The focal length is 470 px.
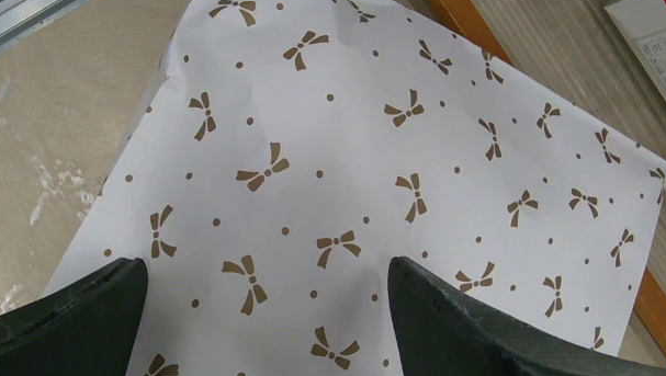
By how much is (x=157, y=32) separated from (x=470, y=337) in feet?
0.749

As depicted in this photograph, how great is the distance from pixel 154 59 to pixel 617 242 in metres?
0.240

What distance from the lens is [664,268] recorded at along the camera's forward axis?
0.344m

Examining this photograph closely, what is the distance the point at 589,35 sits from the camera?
324 millimetres

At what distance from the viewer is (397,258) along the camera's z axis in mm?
145

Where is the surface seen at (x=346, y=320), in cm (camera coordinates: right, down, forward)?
(0.4, 4.5, 16.2)

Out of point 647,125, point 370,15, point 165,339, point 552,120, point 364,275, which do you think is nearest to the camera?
point 165,339

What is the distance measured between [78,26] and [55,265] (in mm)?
126

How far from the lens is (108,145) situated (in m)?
0.239

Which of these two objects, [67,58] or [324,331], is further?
[67,58]

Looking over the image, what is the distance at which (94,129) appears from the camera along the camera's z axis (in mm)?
237

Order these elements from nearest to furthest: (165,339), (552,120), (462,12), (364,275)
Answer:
(165,339), (364,275), (552,120), (462,12)

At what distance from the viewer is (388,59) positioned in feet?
0.608

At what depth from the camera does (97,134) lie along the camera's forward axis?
0.238 meters

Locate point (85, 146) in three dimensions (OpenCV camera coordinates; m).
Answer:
(-0.130, -0.022, 0.236)

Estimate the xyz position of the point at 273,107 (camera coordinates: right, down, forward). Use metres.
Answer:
(-0.021, -0.028, 0.165)

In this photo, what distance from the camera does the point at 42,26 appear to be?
0.756 feet

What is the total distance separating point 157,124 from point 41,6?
0.520 feet

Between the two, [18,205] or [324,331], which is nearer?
[324,331]

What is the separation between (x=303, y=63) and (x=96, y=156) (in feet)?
0.442

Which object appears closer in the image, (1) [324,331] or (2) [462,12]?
(1) [324,331]

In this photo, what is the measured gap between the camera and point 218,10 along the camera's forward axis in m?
0.170

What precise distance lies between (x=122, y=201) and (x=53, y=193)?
110 millimetres
